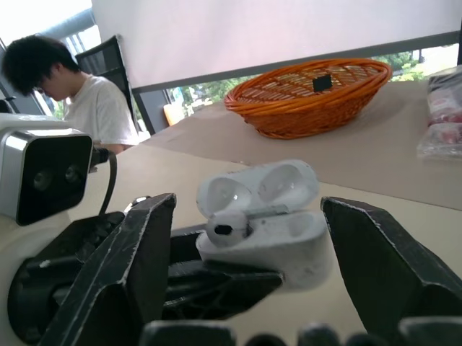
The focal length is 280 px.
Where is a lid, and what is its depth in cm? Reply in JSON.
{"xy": [283, 187], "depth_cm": 11.3}
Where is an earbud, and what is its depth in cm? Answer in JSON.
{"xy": [228, 226], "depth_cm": 10.5}
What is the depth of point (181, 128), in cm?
65.6
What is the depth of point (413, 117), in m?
0.375
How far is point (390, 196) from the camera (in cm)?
26.3
